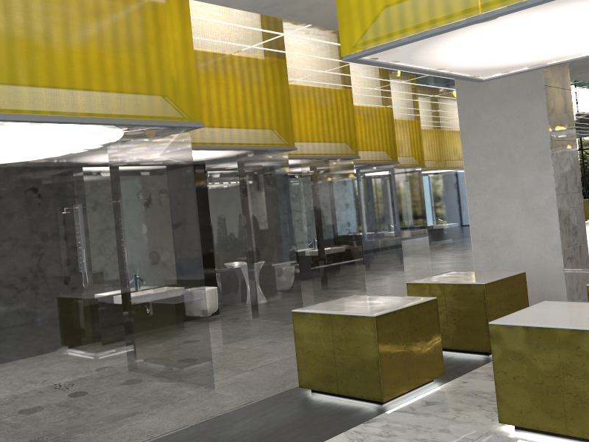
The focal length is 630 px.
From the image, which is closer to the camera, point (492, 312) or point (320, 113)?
point (492, 312)

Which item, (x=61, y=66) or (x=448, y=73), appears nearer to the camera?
(x=61, y=66)

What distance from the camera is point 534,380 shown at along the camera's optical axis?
6955mm

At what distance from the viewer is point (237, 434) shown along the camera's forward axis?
24.1ft

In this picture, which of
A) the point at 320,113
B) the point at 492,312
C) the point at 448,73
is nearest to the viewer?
the point at 448,73

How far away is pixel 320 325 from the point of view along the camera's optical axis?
8549mm

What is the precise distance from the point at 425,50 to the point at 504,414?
3.98 metres

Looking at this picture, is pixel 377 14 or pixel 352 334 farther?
pixel 352 334

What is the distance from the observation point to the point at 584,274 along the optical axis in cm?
1354

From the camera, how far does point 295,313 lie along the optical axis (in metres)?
8.79

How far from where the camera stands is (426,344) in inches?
351

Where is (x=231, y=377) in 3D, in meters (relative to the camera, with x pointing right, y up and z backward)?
(-1.01, -2.45, -9.90)

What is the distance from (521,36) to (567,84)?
6.78 meters

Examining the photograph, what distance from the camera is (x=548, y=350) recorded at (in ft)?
22.5

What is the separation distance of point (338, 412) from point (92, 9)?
597 cm

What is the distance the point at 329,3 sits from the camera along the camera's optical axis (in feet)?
30.0

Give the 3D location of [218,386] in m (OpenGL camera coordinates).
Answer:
(-1.15, -2.47, -9.41)

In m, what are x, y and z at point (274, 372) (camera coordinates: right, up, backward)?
(-0.34, -2.38, -10.12)

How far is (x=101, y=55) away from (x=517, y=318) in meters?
5.78

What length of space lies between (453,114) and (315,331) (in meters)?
21.3

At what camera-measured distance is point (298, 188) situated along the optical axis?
23.2m

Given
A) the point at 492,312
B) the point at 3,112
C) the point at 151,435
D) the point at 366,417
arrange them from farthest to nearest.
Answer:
the point at 492,312, the point at 366,417, the point at 151,435, the point at 3,112

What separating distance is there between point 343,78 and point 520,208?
6277 millimetres
